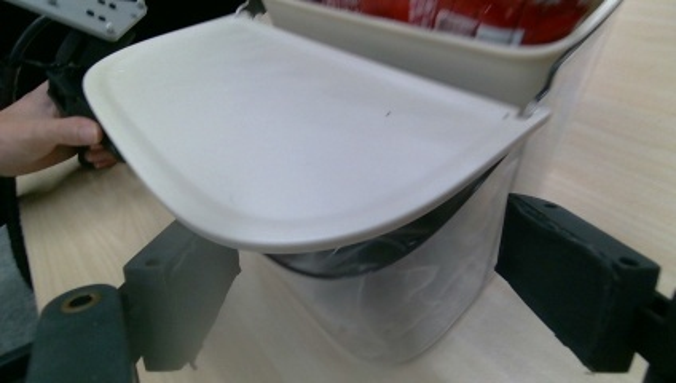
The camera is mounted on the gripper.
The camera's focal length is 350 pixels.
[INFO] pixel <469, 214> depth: 10.2 centimeters
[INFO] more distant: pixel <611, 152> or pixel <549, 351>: Pixel <611, 152>
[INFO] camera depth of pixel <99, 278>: 25.7 centimeters
